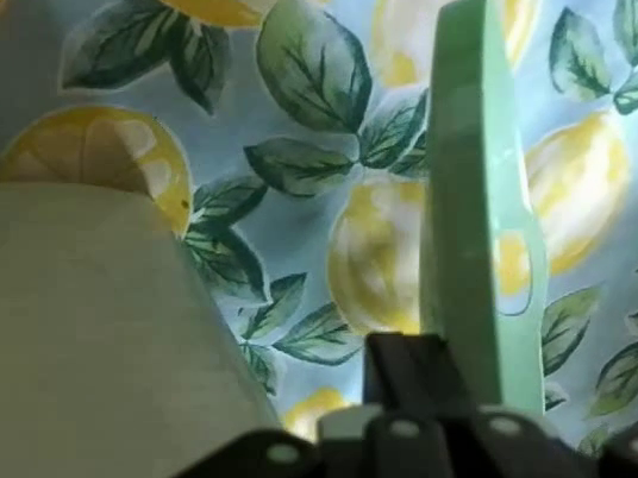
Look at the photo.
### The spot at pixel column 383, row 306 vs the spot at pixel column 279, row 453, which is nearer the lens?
Looks like the spot at pixel column 279, row 453.

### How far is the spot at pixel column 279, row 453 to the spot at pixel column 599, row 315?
approx 0.345m

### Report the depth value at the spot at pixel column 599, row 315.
Around 0.432m.

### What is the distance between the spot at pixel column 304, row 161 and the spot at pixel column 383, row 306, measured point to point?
Around 0.085m.

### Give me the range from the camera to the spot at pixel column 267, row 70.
It's about 0.313m away.

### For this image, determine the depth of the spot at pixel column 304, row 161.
Around 0.337m.

